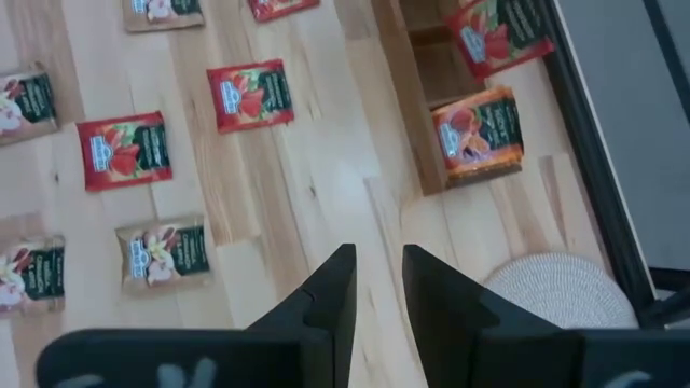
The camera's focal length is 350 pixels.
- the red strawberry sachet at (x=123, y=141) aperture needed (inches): 2.8
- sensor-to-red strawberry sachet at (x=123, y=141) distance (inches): 12.7
